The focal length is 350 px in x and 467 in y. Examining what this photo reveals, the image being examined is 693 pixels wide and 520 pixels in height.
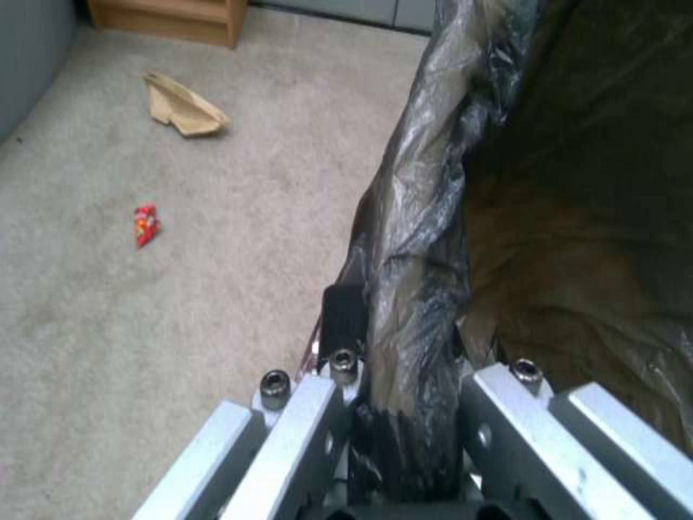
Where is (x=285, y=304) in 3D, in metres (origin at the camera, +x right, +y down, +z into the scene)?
(-0.093, 0.044, 0.561)

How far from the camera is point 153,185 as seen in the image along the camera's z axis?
0.659 meters

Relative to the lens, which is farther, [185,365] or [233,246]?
[233,246]

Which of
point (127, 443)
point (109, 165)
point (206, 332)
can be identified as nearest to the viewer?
point (127, 443)

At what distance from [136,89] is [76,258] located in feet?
1.325

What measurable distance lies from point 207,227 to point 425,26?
0.975 m

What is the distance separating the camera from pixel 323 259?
620 millimetres

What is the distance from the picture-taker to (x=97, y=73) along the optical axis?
2.704 feet

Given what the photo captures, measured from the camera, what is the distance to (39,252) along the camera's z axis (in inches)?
21.59

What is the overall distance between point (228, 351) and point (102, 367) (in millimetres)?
160

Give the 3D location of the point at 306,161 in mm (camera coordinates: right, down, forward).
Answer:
(-82, -169, 760)

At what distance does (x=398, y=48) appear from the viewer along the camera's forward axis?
1144 mm

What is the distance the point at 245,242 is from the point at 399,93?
0.581 metres

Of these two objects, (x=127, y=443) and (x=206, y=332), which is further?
(x=206, y=332)

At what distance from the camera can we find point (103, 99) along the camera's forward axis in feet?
2.547

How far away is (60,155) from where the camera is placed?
2.181 ft

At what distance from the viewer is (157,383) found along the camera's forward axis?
0.468 m

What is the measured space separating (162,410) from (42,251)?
0.986 ft

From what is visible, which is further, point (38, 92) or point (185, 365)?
point (38, 92)

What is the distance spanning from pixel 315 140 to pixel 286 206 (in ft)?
0.602

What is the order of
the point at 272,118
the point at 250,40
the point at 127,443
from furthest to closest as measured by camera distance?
the point at 250,40 > the point at 272,118 > the point at 127,443

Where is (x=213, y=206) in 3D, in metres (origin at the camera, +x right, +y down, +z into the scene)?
(-0.242, -0.084, 0.654)

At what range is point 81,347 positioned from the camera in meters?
0.480
